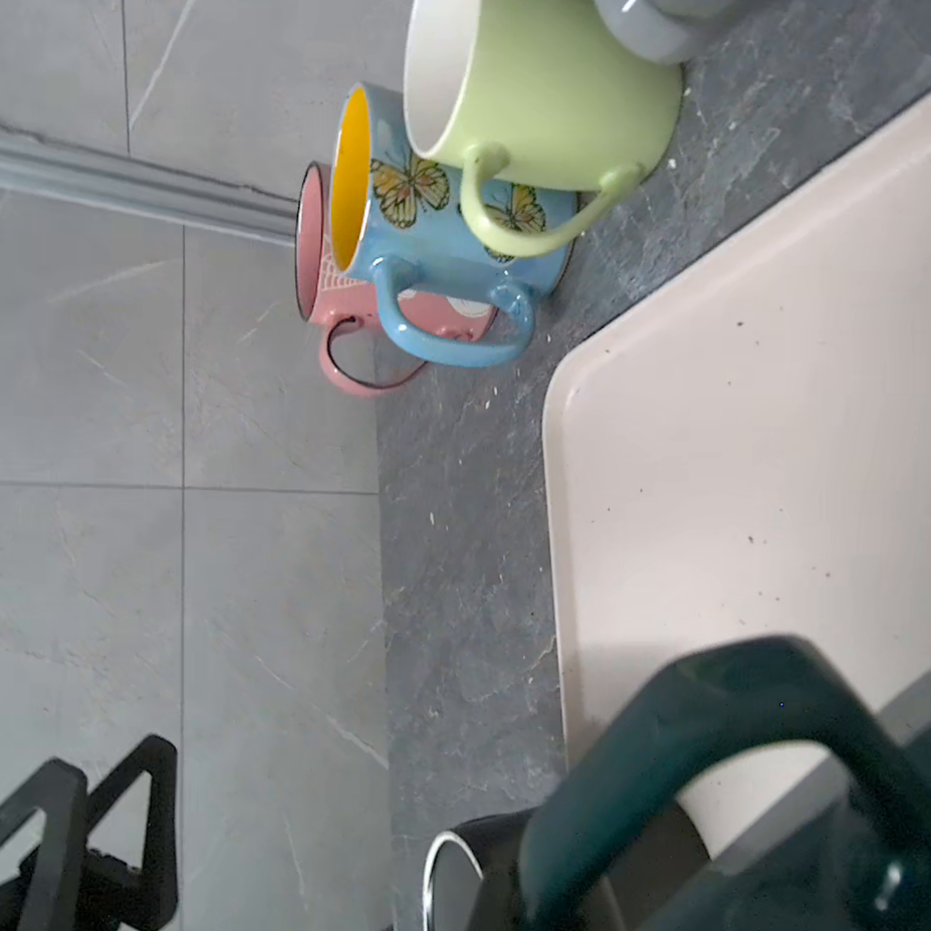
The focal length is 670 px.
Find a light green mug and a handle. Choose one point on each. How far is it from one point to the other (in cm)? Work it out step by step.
Light green mug: at (535, 105), depth ≈ 26.0 cm
Handle: at (488, 160), depth ≈ 26.8 cm
Difference in the image plane ≈ 2.4 cm
Depth difference = 26.8 − 26.0 = 0.8 cm
Distance = √(difference in the image plane² + depth difference²) = √(2.4² + 0.8²) = 2.5 cm
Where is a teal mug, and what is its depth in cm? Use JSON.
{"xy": [402, 240], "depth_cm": 32.6}
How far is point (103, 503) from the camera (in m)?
0.643
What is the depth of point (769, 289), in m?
0.251
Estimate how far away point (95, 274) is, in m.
0.670
